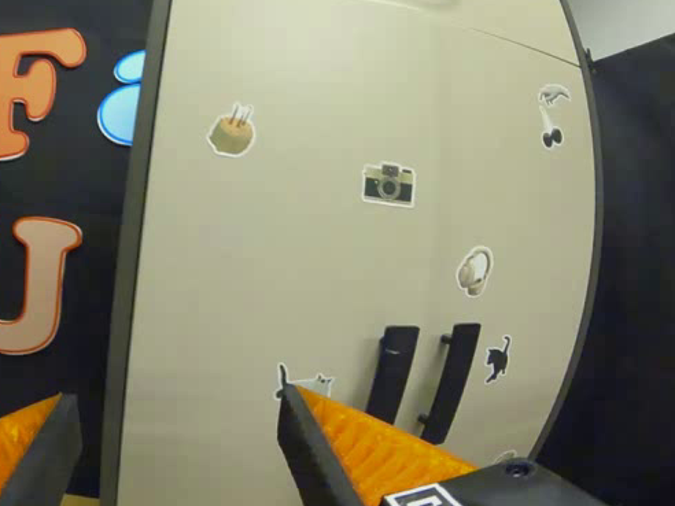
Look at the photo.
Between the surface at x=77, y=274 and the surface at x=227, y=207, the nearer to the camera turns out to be the surface at x=227, y=207.
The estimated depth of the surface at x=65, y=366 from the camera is 70.1 centimeters.
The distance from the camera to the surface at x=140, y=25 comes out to 71.5 centimeters.
